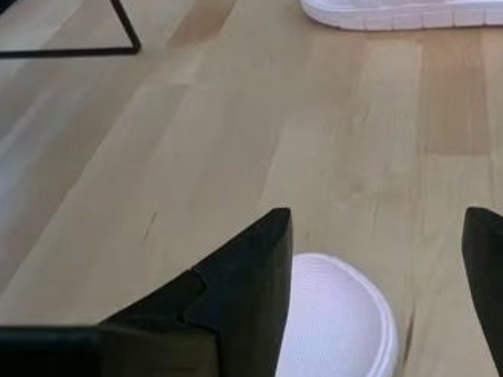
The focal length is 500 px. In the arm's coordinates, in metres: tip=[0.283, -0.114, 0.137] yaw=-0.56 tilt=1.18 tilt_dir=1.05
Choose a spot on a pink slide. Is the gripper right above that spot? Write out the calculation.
Pink slide: at (326, 360)
Going straight down, the gripper lands: below the picture
Offset right in the picture ~ -0.020 m
Offset up in the picture ~ 0.028 m
Picture right, in the arm's axes = (cos(yaw), sin(yaw)) = (cos(-0.56), sin(-0.56)) = (0.847, -0.531)
Picture up, in the arm's axes = (-sin(yaw), cos(yaw)) = (0.531, 0.847)
Move = offset right * picture right + offset up * picture up = -0.020 * (0.847, -0.531) + 0.028 * (0.531, 0.847) = (-0.002, 0.034) m
New position = tip + move = (0.283, -0.114) + (-0.002, 0.034) = (0.281, -0.080) m
Distance to move = sqrt((-0.002)**2 + 0.034**2) = 0.034 m
Lined up (within 0.02 m)? 0.034 >= 0.02, so no
